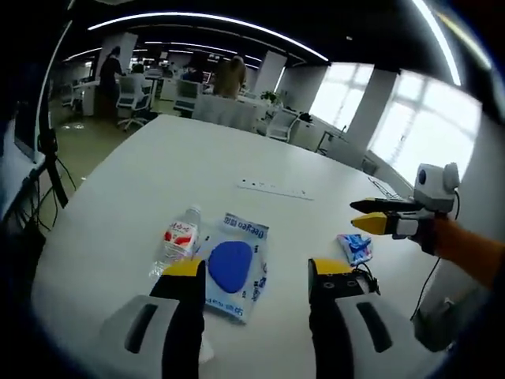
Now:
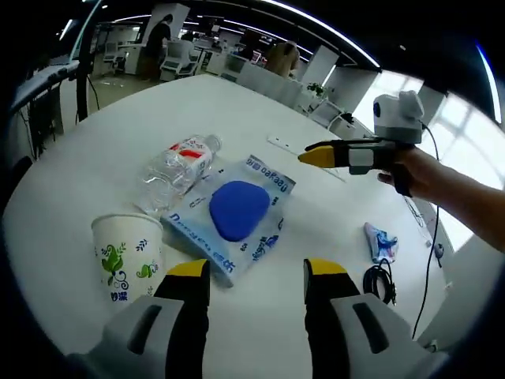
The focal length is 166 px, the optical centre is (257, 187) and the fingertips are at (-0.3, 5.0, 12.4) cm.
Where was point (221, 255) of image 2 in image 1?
[231, 305]
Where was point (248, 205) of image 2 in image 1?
[237, 260]
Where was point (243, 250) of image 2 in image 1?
[244, 297]
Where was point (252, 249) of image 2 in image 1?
[250, 294]
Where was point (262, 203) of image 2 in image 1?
[246, 254]
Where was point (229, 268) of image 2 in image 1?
[239, 313]
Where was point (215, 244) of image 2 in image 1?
[224, 299]
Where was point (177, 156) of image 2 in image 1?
[174, 247]
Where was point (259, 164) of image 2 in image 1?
[235, 220]
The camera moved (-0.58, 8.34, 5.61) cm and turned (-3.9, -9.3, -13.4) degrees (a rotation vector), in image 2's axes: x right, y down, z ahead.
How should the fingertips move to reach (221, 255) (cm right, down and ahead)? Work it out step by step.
Same point in image 1: (231, 305)
Lens distortion: too large to triangulate
Estimated depth: about 17.1 cm
Right of the camera: about -4.0 cm
Down from the camera: about 7.6 cm
Offset = (right, down, depth) - fingertips = (-4.0, 7.6, 17.1) - (-0.3, 5.0, 12.4) = (-3.7, 2.6, 4.7) cm
Would closing now pinch that exact spot? no
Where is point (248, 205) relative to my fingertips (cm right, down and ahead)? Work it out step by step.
Same point in image 1: (237, 260)
Lens distortion: too large to triangulate
Estimated depth: about 24.0 cm
Right of the camera = (x - centre x) * depth / focal length = (248 - 257) * 24.0 / 166 = -1.3 cm
Down from the camera = (y - centre y) * depth / focal length = (205 - 187) * 24.0 / 166 = 2.6 cm
Offset = (right, down, depth) - fingertips = (-1.3, 2.6, 24.0) - (-0.3, 5.0, 12.4) = (-1.0, -2.4, 11.6) cm
Would closing now pinch that exact spot? no
